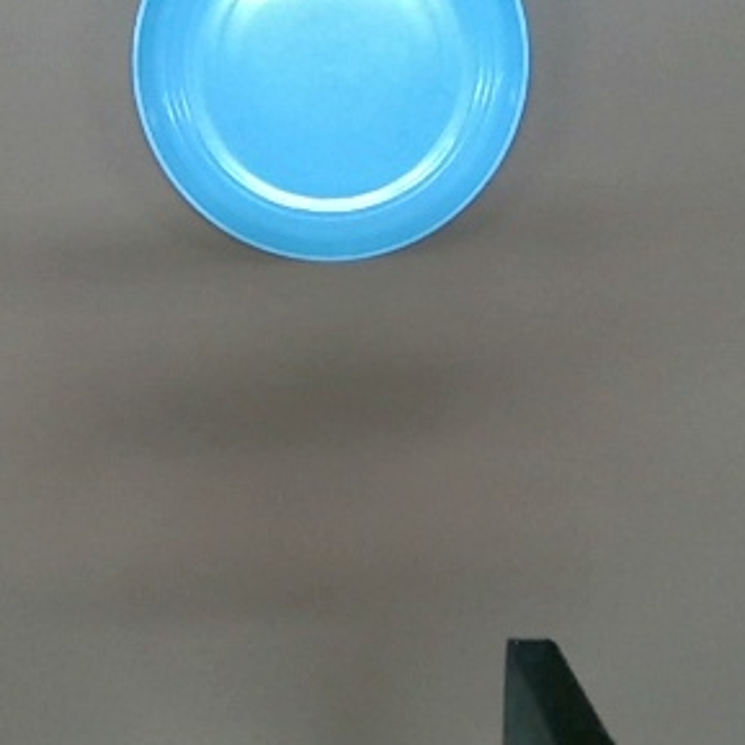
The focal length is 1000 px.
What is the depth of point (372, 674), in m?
0.612
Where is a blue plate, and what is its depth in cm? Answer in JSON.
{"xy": [328, 55], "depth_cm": 51.5}
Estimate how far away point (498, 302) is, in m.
0.551
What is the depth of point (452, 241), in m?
0.542
